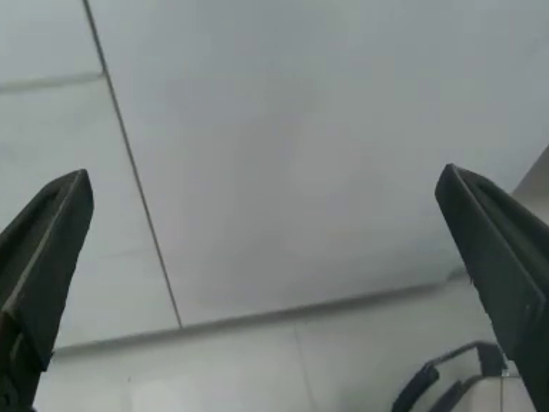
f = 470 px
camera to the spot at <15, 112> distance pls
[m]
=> 0.274 m.
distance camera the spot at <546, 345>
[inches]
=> 3.5 in.
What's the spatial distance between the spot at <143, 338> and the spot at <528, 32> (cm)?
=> 63.1 cm.
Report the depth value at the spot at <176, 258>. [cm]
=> 47.2 cm.
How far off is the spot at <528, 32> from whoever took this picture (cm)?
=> 33.0 cm.
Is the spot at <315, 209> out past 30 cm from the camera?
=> Yes.
